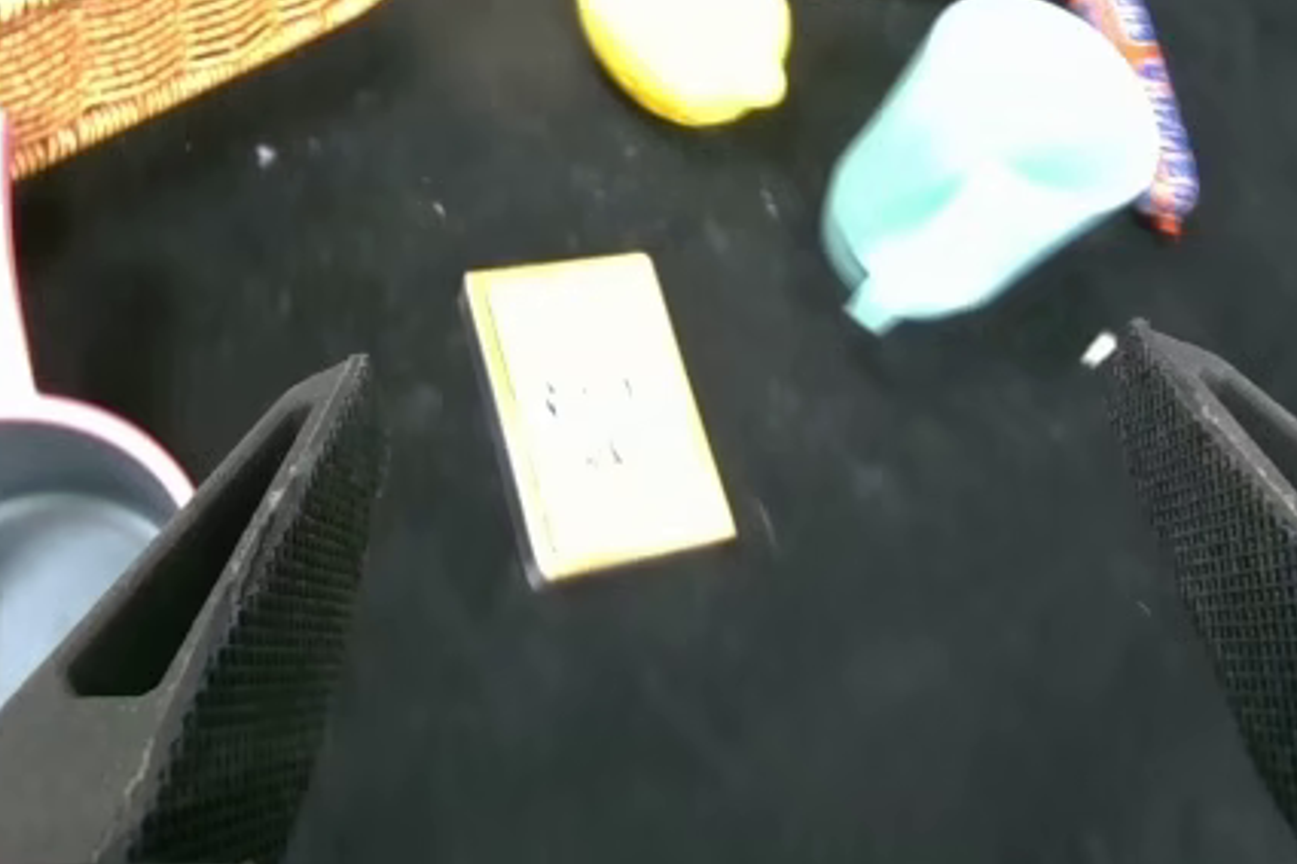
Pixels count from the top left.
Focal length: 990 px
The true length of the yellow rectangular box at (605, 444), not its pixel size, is 10 cm.
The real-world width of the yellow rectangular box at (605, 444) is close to 6 cm.
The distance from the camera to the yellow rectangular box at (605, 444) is 30 cm.
